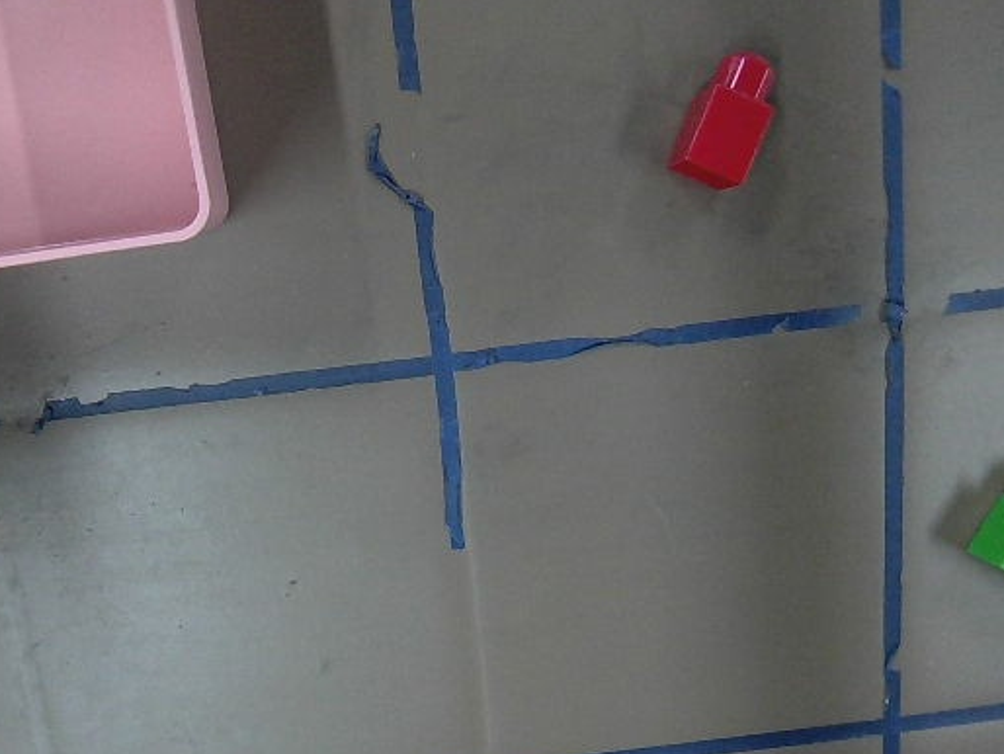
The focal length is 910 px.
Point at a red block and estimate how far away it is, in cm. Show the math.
Pixel: (729, 118)
Edge pixels: (702, 180), (756, 55)
Apparent size = sqrt((756 - 702)^2 + (180 - 55)^2) = 136 px
Real size ≈ 6.1 cm
Distance = focal length * real size / apparent size = 910 * 6.1 / 136 = 40.8 cm
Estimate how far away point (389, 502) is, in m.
0.490
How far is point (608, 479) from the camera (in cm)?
49.0
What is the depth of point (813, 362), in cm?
47.9
